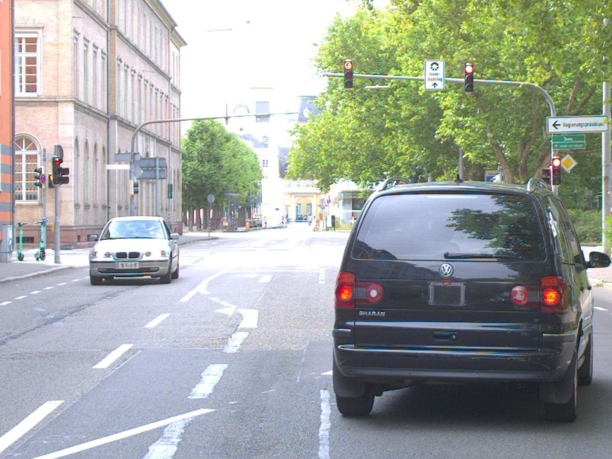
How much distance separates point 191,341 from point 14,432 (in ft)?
26.1

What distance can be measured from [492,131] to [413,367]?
219 feet

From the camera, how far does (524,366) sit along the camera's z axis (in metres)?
11.7

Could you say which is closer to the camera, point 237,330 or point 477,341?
point 477,341

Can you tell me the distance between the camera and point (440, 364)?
1180 cm

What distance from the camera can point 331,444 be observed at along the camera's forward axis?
11572mm

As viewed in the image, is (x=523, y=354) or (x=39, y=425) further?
(x=39, y=425)

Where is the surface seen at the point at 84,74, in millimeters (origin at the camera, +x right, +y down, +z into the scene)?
(-8847, -6150, 70678)

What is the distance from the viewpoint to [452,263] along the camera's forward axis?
11.8 m

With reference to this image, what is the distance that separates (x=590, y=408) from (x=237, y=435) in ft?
8.40

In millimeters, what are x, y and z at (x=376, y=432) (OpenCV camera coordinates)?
(488, 1394, 12152)

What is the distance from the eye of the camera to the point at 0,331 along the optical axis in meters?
23.0

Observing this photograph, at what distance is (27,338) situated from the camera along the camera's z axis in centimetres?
2162

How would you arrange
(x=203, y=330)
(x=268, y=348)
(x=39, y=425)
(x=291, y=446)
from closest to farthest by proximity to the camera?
(x=291, y=446) → (x=39, y=425) → (x=268, y=348) → (x=203, y=330)

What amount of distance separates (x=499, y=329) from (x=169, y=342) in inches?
342

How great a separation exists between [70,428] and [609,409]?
168 inches

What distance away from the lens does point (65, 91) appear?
232 ft

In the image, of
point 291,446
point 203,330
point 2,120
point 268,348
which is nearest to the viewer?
point 291,446

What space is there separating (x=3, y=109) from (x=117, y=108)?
96.1ft

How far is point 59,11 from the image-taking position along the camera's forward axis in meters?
70.7

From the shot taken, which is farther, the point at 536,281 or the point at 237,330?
the point at 237,330

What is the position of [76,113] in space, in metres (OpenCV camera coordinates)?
(-9.14, -4.61, 70.73)

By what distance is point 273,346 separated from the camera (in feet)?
63.9
